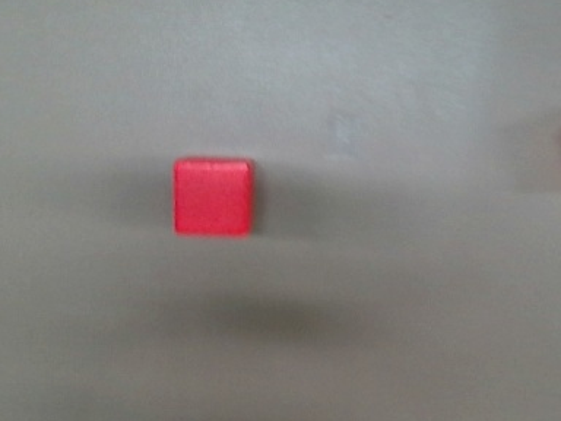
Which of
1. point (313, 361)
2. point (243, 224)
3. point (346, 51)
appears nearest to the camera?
point (243, 224)

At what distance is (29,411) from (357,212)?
30.6 centimetres

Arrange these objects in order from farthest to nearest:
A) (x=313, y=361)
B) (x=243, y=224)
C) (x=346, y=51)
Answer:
(x=313, y=361), (x=346, y=51), (x=243, y=224)

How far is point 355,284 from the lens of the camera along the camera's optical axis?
42.8cm

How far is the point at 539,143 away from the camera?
409mm

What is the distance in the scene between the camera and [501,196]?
41.6 centimetres

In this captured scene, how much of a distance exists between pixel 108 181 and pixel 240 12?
0.499ft

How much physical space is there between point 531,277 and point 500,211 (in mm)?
58

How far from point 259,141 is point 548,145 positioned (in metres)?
0.209

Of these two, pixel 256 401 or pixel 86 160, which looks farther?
pixel 256 401

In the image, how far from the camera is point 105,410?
44.7 cm

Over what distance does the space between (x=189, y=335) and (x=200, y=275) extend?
0.050 m

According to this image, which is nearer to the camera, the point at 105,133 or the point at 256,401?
the point at 105,133

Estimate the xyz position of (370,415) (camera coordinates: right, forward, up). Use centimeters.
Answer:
(7.2, 44.6, -16.6)

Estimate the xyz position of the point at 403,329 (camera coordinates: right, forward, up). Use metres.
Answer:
(0.096, 0.434, -0.093)

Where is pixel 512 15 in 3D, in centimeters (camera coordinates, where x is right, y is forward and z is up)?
(15.9, 39.4, 13.4)

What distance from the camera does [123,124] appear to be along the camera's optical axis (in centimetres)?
40.9

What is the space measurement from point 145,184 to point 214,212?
74 millimetres

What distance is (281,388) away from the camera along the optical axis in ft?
1.452

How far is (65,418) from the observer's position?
449 mm

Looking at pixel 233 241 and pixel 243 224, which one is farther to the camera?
pixel 233 241

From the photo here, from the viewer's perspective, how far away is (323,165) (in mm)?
413

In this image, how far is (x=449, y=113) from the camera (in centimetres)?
40.6
